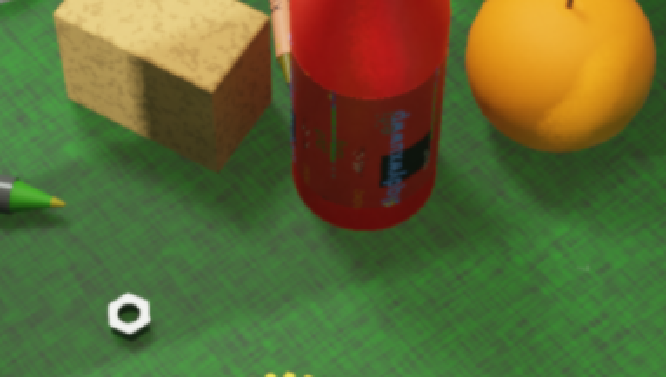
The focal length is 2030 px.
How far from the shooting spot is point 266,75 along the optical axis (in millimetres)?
719

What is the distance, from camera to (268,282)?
69.6cm

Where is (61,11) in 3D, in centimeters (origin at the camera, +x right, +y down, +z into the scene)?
(-9.3, -6.1, 69.4)

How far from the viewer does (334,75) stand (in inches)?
24.95

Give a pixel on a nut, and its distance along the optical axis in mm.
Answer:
(127, 306), 686 mm

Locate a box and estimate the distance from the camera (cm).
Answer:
(166, 56), 68.4 cm

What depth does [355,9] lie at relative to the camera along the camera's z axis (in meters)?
0.617

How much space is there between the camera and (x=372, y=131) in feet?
2.149

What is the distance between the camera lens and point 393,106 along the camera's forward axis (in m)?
0.646

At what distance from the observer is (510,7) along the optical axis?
69.1cm

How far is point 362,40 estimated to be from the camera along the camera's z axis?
2.042 feet
